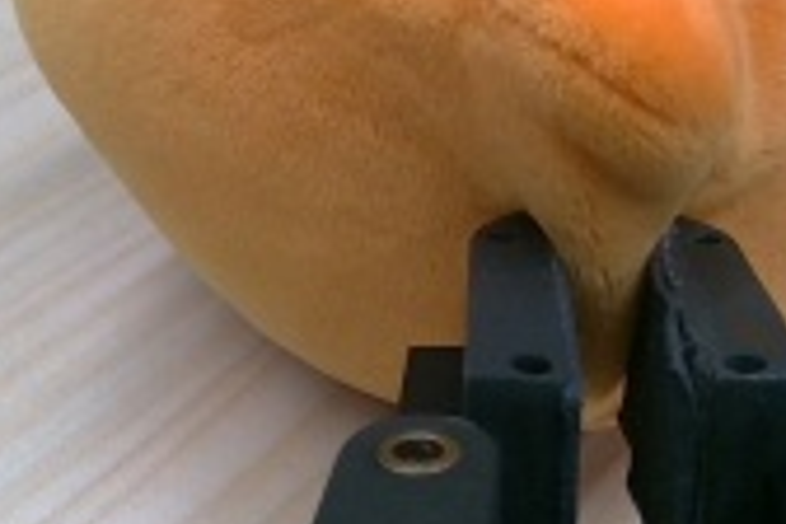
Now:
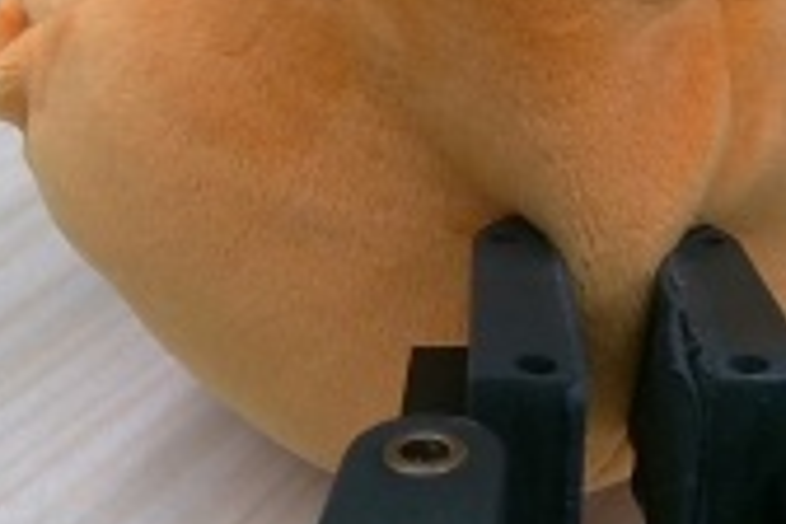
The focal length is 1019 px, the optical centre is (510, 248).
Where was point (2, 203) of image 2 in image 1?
out of view
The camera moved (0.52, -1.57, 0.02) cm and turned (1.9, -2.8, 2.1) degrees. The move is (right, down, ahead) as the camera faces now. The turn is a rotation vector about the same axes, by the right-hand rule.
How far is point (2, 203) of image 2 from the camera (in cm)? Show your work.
Match in image 1: out of view, so can't triangulate
Estimated depth ~ 22.0 cm
